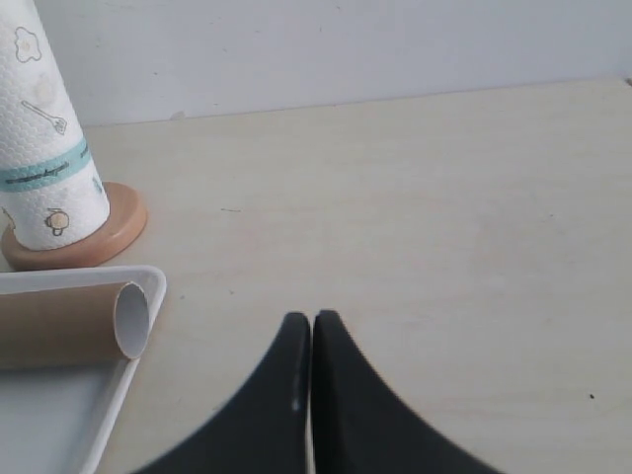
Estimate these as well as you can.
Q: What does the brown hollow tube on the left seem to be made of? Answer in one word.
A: Cardboard
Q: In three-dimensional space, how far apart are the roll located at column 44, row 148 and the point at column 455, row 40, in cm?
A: 46.9 cm
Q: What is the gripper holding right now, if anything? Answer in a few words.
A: Nothing
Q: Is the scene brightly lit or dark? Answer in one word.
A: Bright
